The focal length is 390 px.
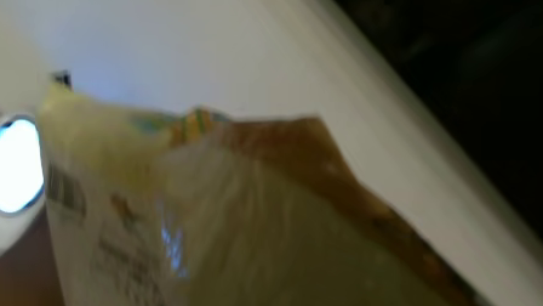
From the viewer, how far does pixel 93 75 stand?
41.5 centimetres

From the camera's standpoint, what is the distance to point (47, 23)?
383 mm

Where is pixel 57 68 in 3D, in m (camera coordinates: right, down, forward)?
(-0.241, -0.095, 0.415)

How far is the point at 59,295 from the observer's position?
1.388 feet

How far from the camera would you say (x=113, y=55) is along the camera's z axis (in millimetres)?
401

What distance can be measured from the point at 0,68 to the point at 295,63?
0.342 metres

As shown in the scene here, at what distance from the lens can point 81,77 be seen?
0.419 metres

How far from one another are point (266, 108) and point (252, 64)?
0.171 feet

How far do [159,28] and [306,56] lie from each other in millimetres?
163

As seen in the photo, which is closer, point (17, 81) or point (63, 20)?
point (63, 20)

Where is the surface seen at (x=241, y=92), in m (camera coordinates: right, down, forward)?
(-0.034, -0.067, 0.438)

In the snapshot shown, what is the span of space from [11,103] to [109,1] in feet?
0.652

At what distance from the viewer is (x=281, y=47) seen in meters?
0.432

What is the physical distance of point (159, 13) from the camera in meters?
0.385

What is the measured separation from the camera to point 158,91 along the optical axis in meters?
0.424

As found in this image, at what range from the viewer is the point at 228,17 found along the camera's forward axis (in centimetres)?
40.6

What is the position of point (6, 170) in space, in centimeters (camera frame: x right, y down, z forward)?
(-26.6, 1.8, 36.6)

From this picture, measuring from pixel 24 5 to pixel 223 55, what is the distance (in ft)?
0.694

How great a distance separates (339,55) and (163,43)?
19.7 cm
